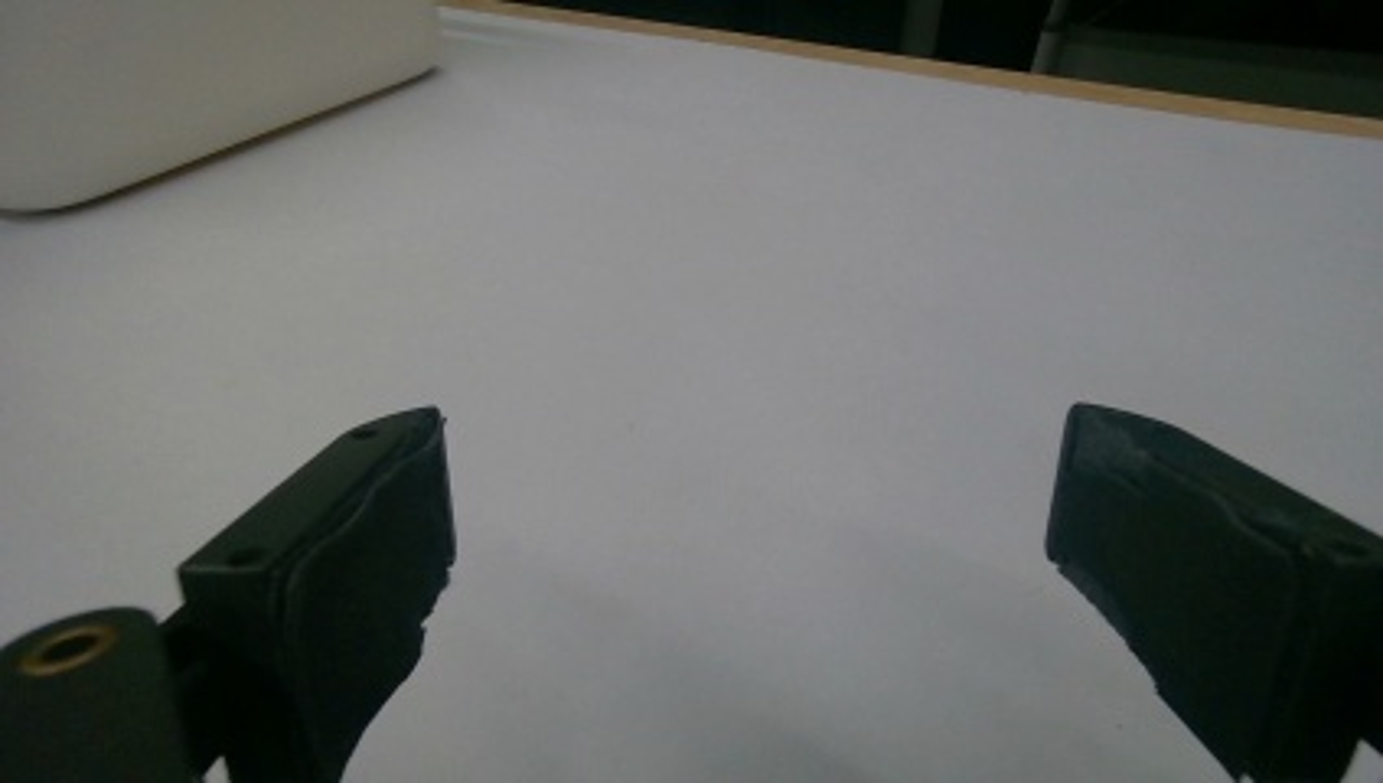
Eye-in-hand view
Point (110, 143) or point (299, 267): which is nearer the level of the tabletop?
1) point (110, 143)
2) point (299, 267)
2) point (299, 267)
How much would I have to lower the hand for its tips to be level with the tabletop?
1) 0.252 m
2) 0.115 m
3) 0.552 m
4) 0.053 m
4) 0.053 m
